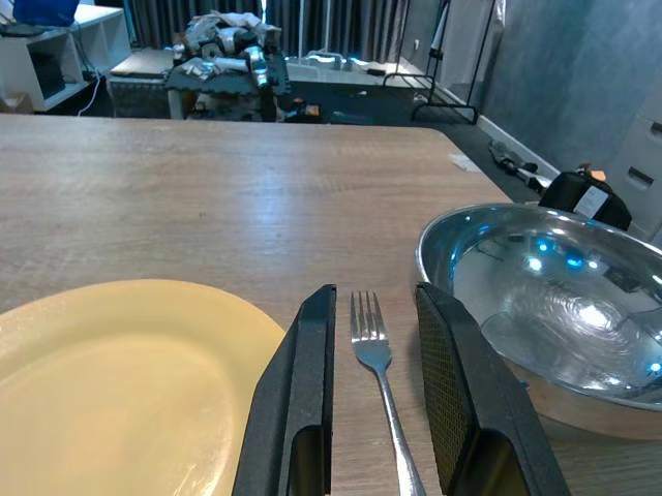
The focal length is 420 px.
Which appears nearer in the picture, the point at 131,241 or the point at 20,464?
the point at 20,464

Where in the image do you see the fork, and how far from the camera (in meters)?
(382, 375), 0.238 meters

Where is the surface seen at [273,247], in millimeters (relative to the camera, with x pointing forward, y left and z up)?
(346, 49, -3)

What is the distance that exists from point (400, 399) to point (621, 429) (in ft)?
0.33

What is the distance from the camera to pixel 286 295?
295mm

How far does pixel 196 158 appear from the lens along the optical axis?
486mm

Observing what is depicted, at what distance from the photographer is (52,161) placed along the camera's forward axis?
0.45 metres

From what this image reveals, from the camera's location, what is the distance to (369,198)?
43.7 centimetres

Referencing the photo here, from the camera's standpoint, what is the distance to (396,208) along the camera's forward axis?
0.42 m

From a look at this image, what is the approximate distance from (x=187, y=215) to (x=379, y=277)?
0.18m

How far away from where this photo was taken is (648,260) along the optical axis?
25.4 cm

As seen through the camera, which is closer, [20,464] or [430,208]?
[20,464]

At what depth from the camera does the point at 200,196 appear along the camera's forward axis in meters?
0.41

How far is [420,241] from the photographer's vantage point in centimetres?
23.8

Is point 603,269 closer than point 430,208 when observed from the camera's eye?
Yes

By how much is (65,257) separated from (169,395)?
6.46 inches

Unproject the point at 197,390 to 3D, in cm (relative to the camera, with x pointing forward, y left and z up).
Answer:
(21.9, 7.1, -7.7)
